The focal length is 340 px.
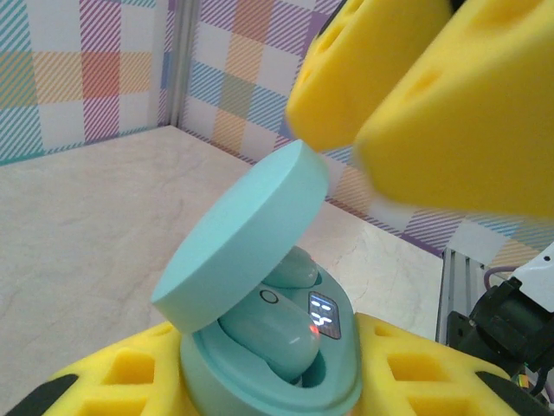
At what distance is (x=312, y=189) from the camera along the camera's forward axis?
0.062m

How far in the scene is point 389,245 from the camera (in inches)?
26.05

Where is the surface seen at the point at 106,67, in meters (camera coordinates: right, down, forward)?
(-0.334, -0.285, 0.677)

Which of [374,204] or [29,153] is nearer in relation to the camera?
[29,153]

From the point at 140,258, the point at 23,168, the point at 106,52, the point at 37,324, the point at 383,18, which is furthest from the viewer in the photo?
the point at 106,52

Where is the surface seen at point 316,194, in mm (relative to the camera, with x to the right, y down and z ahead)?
(8, -3, 62)

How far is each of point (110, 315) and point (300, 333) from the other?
37.5 cm

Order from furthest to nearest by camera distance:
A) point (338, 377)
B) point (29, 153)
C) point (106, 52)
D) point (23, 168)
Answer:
point (106, 52) → point (29, 153) → point (23, 168) → point (338, 377)

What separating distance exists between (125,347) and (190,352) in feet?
0.050

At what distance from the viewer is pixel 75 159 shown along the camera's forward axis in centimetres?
61.8

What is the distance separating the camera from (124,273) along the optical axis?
430 mm

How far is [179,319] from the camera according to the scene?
6.0 cm

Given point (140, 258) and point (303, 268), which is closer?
point (303, 268)

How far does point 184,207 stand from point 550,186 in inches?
22.51

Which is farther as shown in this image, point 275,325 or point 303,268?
point 303,268

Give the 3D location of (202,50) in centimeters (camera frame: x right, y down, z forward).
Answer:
(-16.6, -38.1, 81.4)

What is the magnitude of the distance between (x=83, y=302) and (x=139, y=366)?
0.372 meters

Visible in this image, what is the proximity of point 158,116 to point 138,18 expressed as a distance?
0.779 feet

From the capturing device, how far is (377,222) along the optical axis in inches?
30.16

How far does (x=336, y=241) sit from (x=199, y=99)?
51.6 cm

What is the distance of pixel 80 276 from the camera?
1.342 feet

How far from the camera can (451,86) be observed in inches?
1.73

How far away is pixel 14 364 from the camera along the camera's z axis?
0.309m
